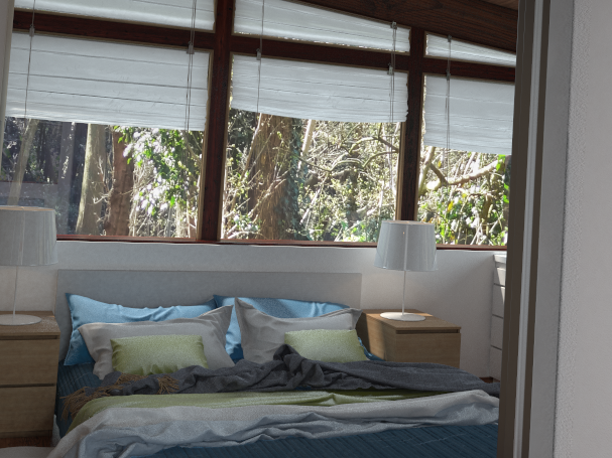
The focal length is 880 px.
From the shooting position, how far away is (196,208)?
18.1 feet

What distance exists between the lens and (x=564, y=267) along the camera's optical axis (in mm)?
1480

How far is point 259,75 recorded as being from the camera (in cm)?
550

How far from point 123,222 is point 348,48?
6.01 feet

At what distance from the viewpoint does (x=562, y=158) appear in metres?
1.47

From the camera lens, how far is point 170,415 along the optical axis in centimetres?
369

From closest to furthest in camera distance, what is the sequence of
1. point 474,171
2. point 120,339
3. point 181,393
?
point 181,393 → point 120,339 → point 474,171

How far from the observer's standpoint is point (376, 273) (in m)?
5.81

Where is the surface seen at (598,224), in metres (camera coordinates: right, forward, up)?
(0.47, 1.40, 0.01)

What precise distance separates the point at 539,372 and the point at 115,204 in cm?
417

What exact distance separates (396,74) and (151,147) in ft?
5.61

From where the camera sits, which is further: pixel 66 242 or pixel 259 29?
pixel 259 29

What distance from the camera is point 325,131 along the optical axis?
226 inches

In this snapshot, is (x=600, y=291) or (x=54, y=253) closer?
(x=600, y=291)

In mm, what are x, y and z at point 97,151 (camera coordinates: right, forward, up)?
(-1242, 5274, 465)

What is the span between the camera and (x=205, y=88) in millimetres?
5425

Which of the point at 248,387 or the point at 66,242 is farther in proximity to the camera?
the point at 66,242

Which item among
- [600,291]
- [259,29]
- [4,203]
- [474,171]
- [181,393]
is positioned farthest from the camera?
[474,171]

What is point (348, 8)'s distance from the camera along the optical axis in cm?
576

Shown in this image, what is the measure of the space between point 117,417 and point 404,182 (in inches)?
115

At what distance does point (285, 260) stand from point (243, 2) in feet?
5.41

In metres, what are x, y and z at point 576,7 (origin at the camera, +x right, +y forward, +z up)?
(0.46, 1.45, 0.37)

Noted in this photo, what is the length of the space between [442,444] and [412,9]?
10.6 ft
